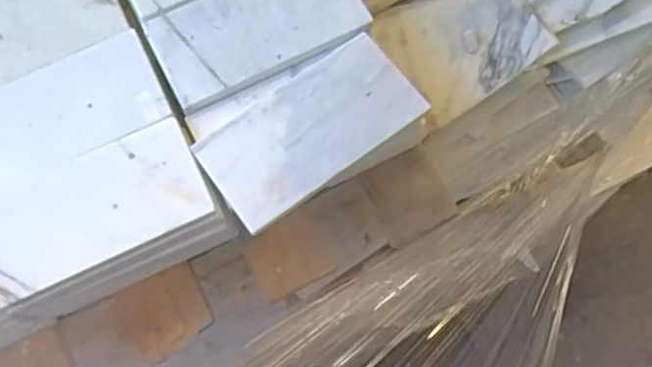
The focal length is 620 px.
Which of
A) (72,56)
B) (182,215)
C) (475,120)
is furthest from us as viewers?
(475,120)

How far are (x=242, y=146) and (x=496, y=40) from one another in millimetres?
252

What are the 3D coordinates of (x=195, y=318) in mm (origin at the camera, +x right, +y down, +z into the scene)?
(-99, 102, 467)

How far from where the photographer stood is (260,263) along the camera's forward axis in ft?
1.58

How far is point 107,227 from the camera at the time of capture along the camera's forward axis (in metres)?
0.40

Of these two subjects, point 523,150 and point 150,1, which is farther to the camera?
point 523,150

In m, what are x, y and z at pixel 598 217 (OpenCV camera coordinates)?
(0.499, 0.063, 1.159)

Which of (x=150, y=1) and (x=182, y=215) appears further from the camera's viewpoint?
(x=150, y=1)

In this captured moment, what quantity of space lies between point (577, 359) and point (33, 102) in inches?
39.85

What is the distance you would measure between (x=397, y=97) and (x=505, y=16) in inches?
6.84

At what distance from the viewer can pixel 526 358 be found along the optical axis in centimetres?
103.3

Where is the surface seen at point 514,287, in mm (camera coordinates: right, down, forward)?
(308, 171, 1025)

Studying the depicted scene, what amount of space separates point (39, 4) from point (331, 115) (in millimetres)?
235

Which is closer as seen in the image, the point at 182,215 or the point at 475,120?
the point at 182,215

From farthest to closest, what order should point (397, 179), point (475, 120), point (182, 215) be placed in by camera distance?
point (475, 120) → point (397, 179) → point (182, 215)

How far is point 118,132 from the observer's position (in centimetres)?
42.5

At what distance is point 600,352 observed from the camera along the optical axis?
1.13m

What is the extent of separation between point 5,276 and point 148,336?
11.4cm

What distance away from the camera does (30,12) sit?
17.87 inches

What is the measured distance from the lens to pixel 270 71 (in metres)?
0.44

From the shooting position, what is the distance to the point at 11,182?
414 mm

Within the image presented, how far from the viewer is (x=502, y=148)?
23.88 inches

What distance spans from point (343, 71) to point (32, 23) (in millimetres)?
231
